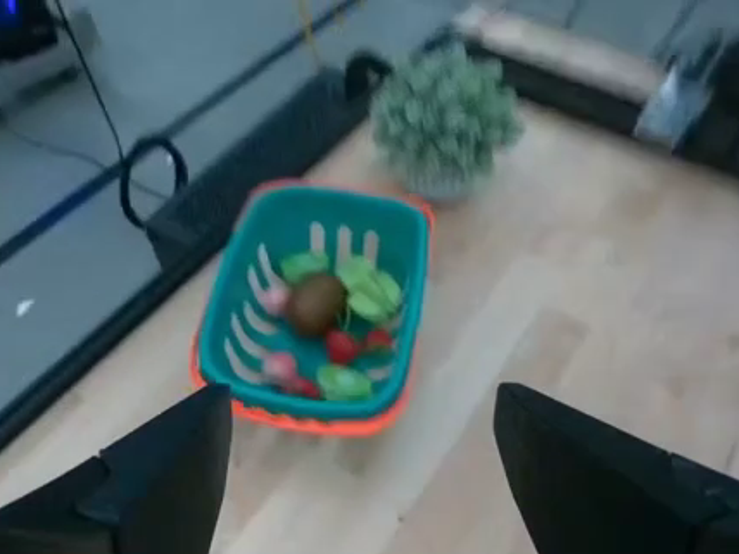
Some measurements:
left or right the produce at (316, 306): left
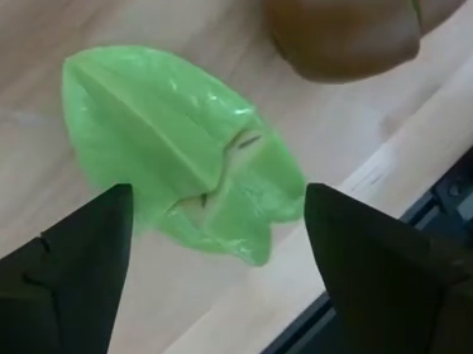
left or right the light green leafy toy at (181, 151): left
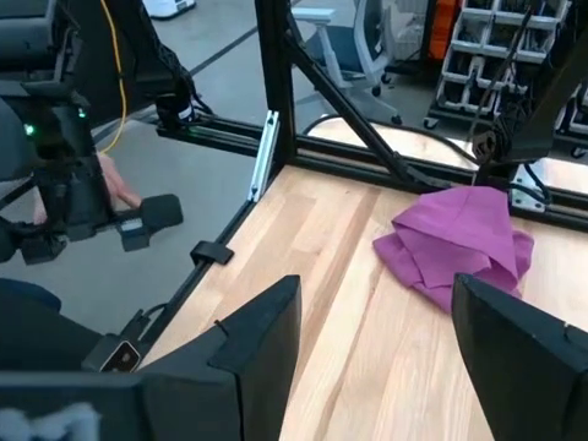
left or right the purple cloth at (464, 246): right
